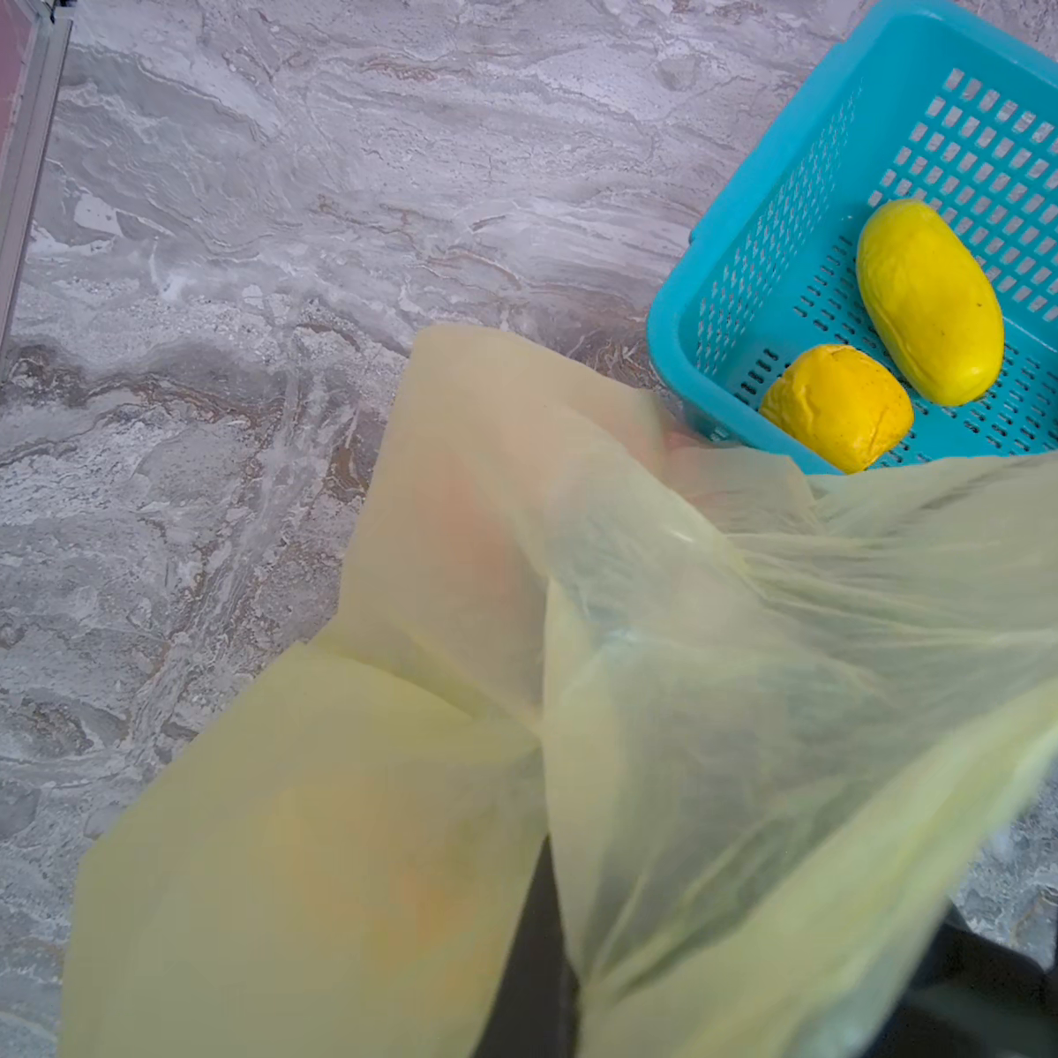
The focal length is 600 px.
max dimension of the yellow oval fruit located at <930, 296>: 118 mm.
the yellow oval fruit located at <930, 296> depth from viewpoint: 325 mm.
